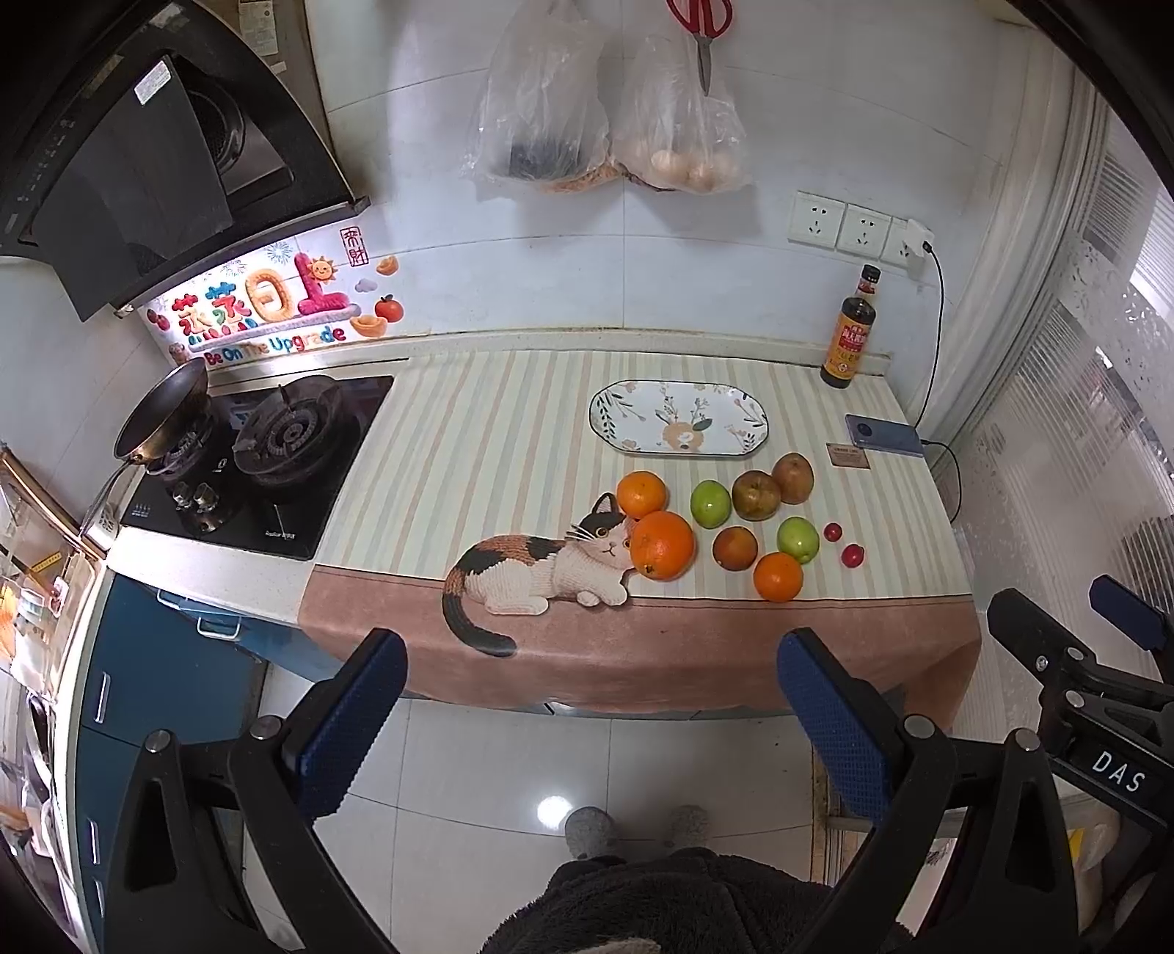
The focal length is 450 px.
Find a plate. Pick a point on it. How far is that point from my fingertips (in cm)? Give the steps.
Where the fingertips would meet: pixel (589, 615), depth: about 13.1 cm
Plate: pixel (687, 419), depth: about 68.7 cm
Ahead = object depth - fingertip depth = 68.7 - 13.1 = 55.6 cm
Right of the fingertips: about 15.2 cm
Down from the fingertips: about -15.9 cm
Distance = sqrt(ahead^2 + right^2 + down^2) = sqrt(55.6^2 + 15.2^2 + (-15.9)^2) = 59.8 cm
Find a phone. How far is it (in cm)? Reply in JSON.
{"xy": [870, 432], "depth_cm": 66.5}
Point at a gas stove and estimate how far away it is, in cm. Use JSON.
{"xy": [254, 478], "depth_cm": 65.6}
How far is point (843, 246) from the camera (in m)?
0.568
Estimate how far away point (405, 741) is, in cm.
110.0
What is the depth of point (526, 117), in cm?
37.8
